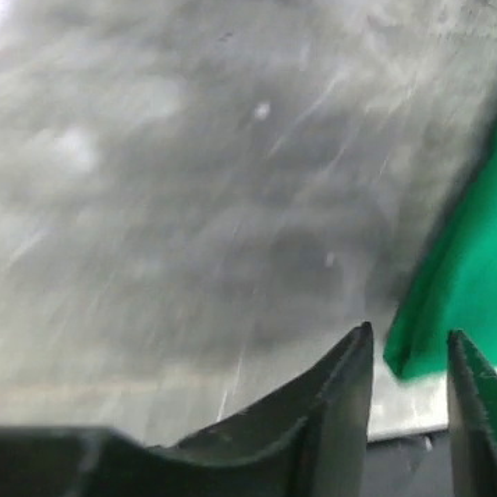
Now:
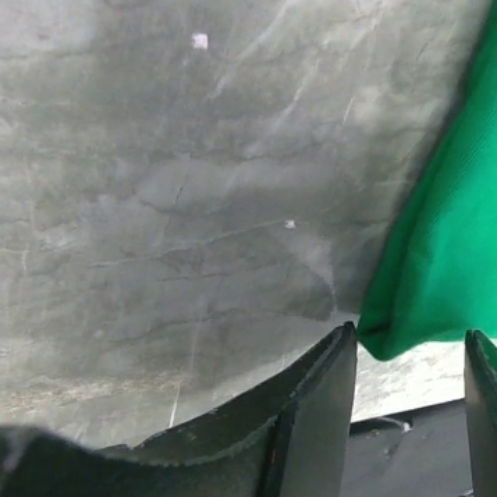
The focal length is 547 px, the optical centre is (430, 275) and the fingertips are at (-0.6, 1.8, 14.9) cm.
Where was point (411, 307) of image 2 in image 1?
[431, 334]
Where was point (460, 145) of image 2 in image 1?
[481, 196]
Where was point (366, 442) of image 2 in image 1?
[391, 456]
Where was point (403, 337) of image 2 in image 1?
[423, 360]
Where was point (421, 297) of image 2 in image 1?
[440, 326]
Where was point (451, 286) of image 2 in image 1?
[469, 318]
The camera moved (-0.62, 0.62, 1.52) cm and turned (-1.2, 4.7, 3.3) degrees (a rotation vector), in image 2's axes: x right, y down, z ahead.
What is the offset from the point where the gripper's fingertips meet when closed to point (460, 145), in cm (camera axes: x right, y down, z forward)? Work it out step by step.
Match in image 1: (481, 196)
Lens distortion: small
Corrected for the turn = (481, 196) rotated by (1.2, -4.7, -3.3) degrees = (431, 183)
Disparity in y = 183 - 145 = 38 px
Pixels from centre = 183 - 275 = -92 px
Depth = (focal length · move down - pixels from centre · move ahead) / disparity = (547 · 0.62 - (-92) · 1.52) / 38 = (339.14 - (-139.84)) / 38 = 478.98 / 38 = 12.6 cm
Right of the camera = (x - centre x) · depth / focal length = (460 - 430) · 12.6 / 547 = 0.7 cm
Down from the camera = (y - centre y) · depth / focal length = (145 - 275) · 12.6 / 547 = -3.0 cm
Offset = (right, down, depth) - fingertips = (0.7, -3.0, 12.6) - (-0.6, 1.8, 14.9) = (1.3, -4.8, -2.3) cm
Would closing now pinch that exact spot? no
